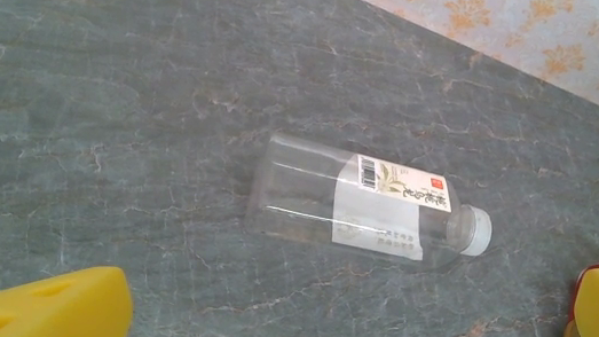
Would the white ribbed cap at (483,226) come within reach after the fingertips travel 20 cm straight toward it?
No
gripper left or right of the bottle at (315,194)?
Right
